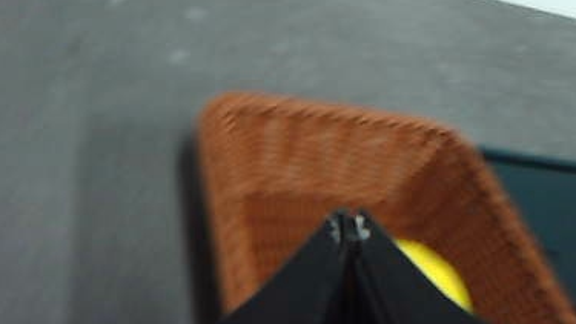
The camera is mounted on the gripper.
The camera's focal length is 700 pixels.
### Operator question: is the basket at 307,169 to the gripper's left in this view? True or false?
True

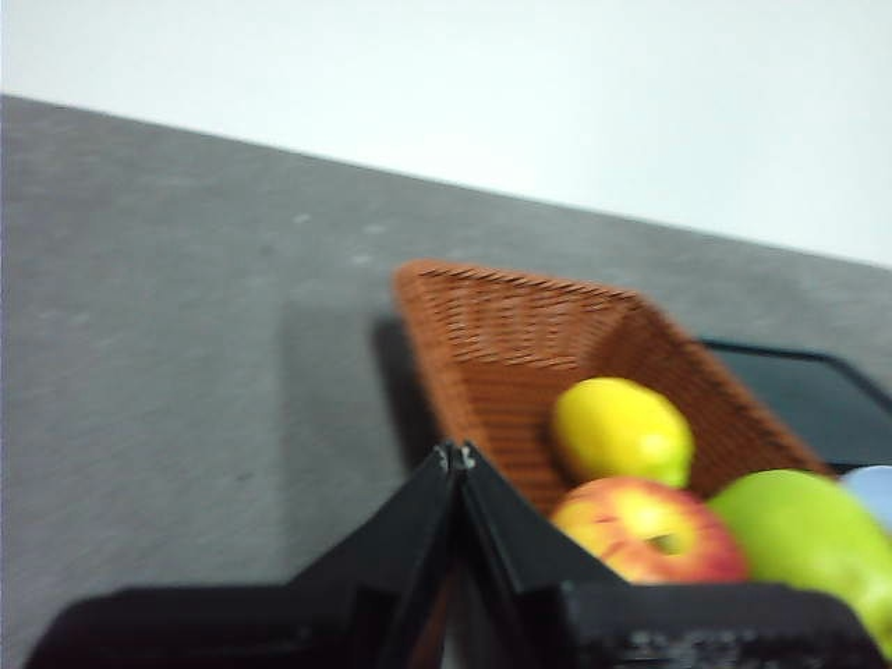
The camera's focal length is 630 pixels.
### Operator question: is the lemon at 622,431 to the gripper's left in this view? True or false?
False

